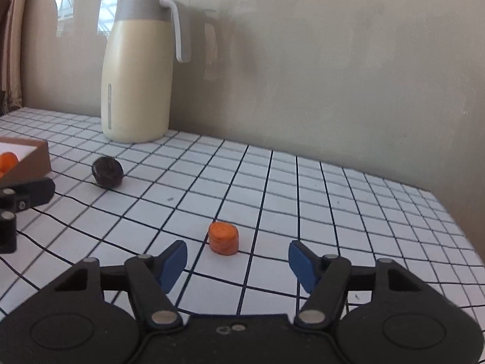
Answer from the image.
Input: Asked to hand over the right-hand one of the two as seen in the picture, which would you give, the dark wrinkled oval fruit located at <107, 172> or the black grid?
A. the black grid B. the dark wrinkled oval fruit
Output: A
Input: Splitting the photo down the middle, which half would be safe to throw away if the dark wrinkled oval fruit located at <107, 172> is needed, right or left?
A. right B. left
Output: A
